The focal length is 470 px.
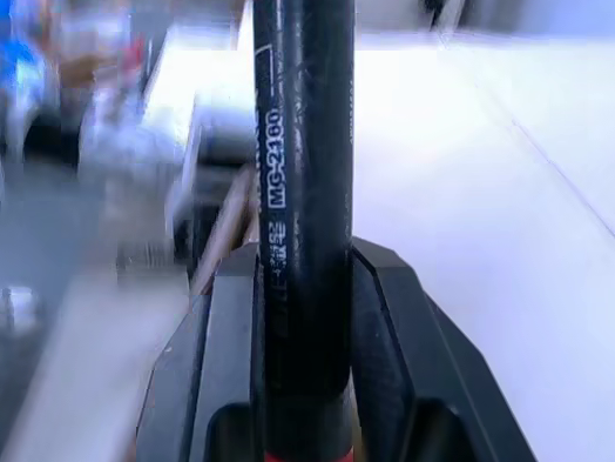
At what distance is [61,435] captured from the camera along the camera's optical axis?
0.249 m

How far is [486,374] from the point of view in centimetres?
6.5

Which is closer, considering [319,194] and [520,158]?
[319,194]

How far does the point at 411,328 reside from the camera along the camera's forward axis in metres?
0.067

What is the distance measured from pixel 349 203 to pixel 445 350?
3.1 cm

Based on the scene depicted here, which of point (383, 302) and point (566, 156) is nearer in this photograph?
point (383, 302)

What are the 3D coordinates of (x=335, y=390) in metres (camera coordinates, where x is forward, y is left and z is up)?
(0.087, -0.005, -0.030)

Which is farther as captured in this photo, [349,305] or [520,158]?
[520,158]

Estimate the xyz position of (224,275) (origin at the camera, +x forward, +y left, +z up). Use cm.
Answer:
(8.0, 1.4, -0.8)

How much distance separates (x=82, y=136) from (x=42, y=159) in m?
0.037

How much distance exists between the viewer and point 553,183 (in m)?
0.435

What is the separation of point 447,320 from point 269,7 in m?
0.058

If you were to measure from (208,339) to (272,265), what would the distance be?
22 mm

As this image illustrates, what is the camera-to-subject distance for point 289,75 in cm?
7.7

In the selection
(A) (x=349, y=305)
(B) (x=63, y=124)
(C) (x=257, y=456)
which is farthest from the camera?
(B) (x=63, y=124)

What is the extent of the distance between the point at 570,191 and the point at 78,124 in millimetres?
425

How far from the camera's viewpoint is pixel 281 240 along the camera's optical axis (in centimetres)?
8.2

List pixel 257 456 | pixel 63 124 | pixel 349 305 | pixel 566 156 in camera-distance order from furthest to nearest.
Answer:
pixel 566 156, pixel 63 124, pixel 349 305, pixel 257 456

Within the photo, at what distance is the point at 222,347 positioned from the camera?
0.064 meters

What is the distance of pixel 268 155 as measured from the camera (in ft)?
0.268

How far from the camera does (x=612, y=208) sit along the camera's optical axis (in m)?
0.409

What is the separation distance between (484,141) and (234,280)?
18.43 inches

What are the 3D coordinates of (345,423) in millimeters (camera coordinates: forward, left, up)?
(92, -7, -38)
